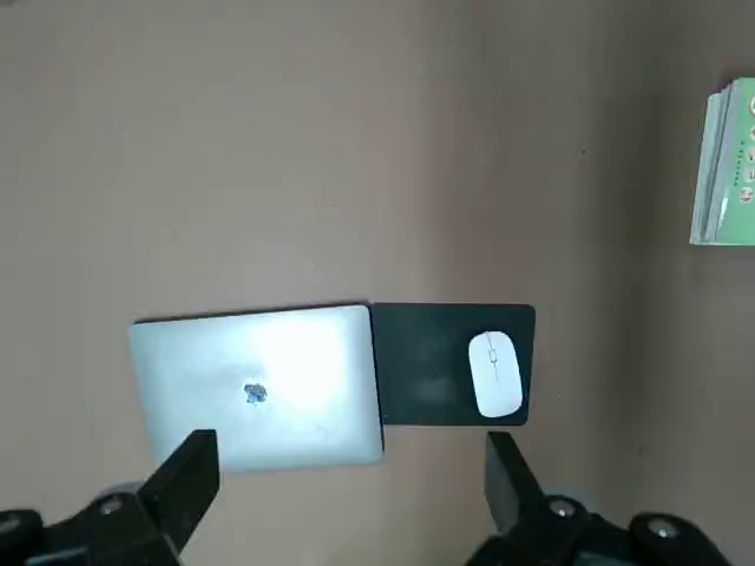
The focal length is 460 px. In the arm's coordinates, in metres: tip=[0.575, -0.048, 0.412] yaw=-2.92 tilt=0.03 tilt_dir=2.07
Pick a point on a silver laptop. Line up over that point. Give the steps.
Silver laptop: at (284, 386)
Spot straight below the gripper: (375, 277)
Error right in the image ≈ -0.115 m
Error up in the image ≈ -0.137 m
Image right, in the arm's axes = (cos(yaw), sin(yaw)) = (cos(-2.92), sin(-2.92)) = (-0.976, -0.220)
Image up, in the arm's axes = (-sin(yaw), cos(yaw)) = (0.220, -0.976)
Move = error right × image right + error up × image up = -0.115 × (-0.976, -0.220) + (-0.137) × (0.220, -0.976) = (0.082, 0.159) m
New position = tip + move = (0.575, -0.048) + (0.082, 0.159) = (0.657, 0.111) m
Length of the move = √(0.082² + 0.159²) = 0.179 m
Lined up to begin with (within 0.02 m)? 0.179 ≥ 0.02, so no
